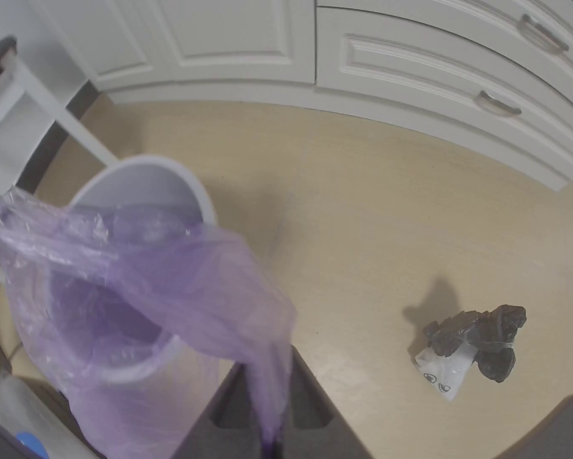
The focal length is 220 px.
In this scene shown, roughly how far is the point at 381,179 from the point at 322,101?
0.241 metres

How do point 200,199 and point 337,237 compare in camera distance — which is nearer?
point 200,199

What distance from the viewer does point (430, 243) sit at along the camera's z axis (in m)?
0.393

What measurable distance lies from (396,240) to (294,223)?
0.200 meters

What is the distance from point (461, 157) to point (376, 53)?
331mm

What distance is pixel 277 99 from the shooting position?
52.5 cm

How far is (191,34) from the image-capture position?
1.199 feet

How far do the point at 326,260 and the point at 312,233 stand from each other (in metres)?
0.057

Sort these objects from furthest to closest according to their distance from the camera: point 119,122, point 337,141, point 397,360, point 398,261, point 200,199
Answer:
point 119,122 → point 337,141 → point 398,261 → point 397,360 → point 200,199

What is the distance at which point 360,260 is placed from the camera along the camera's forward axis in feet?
1.282

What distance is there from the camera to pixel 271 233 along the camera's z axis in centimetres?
41.8

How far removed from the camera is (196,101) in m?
0.583

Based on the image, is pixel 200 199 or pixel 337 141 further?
pixel 337 141

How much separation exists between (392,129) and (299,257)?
394mm

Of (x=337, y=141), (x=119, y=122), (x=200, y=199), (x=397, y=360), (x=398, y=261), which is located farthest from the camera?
(x=119, y=122)

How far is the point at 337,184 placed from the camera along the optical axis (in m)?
0.447

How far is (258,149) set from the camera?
1.619 feet

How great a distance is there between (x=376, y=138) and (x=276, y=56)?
0.962 ft

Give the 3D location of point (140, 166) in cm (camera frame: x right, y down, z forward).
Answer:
(-16.0, -7.0, 20.6)

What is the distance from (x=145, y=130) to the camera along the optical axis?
563 mm

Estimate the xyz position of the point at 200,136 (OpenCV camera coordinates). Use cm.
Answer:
(-22.3, -24.7, 52.5)

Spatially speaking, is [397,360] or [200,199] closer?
[200,199]

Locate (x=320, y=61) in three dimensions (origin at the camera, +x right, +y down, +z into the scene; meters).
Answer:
(0.077, -0.348, 0.391)
